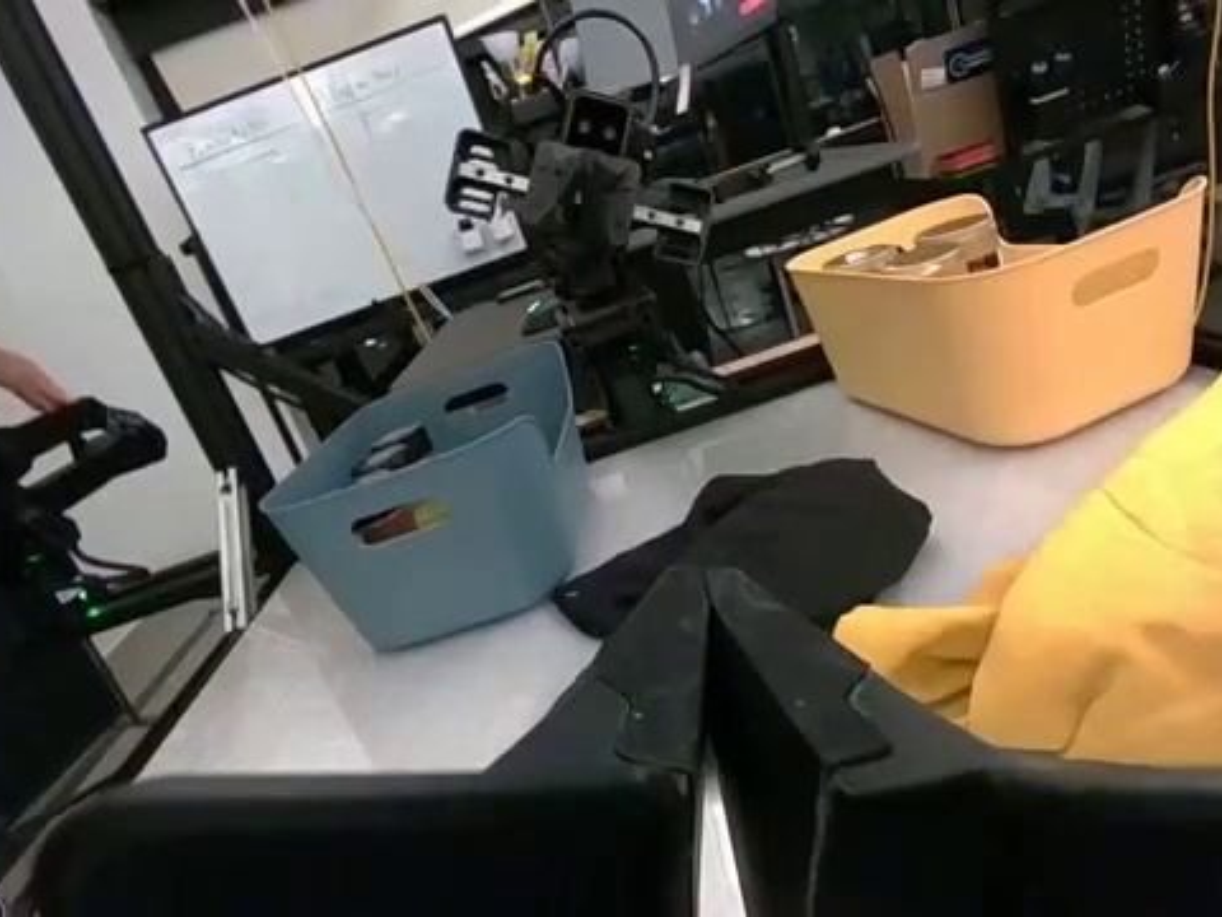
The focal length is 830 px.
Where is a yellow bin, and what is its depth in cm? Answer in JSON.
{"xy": [1009, 352], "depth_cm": 47.4}
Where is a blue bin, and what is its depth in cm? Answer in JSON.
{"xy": [449, 576], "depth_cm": 50.9}
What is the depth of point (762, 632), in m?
0.08
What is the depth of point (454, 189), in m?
0.58
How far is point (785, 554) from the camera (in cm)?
41.9
